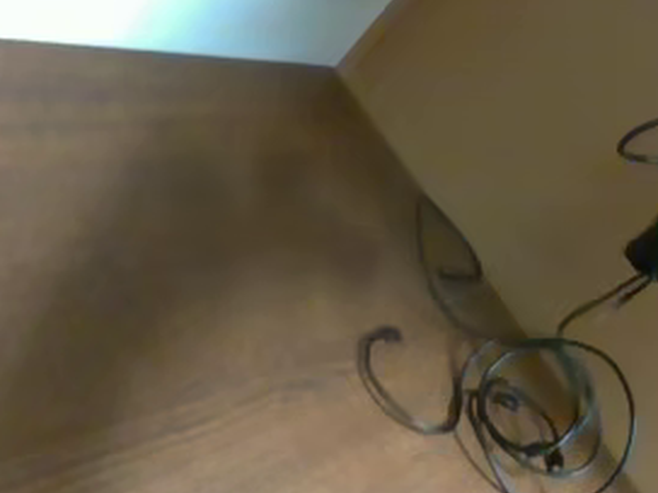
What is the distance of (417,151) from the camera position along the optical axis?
112.4 centimetres

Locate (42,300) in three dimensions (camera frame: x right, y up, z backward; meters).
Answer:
(-0.215, -0.041, -0.581)

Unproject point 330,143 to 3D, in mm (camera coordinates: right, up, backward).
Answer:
(1, 132, -1018)

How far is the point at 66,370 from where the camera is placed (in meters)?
0.558

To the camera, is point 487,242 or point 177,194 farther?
point 487,242

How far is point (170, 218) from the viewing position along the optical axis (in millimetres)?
730

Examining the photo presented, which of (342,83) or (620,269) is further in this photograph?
(342,83)

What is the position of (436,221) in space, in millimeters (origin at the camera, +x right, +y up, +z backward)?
(146, 34, -1082)

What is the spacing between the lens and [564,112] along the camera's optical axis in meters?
0.992

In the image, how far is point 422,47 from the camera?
110.0cm

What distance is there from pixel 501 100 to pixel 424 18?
0.536 ft

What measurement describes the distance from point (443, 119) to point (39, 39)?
550mm

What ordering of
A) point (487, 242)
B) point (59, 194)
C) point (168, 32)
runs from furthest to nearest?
point (487, 242)
point (168, 32)
point (59, 194)

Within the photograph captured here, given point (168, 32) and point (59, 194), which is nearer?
point (59, 194)

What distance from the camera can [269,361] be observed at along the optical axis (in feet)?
2.301

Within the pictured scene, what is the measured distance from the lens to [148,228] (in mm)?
705

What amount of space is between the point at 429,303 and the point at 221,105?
0.335 meters

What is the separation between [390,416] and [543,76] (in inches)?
19.55

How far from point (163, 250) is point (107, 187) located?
7.6 cm

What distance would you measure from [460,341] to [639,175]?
29.2 centimetres

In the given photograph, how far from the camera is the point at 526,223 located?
3.412 feet

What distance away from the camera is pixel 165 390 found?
1.985 feet

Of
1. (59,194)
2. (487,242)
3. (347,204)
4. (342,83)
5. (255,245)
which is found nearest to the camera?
(59,194)
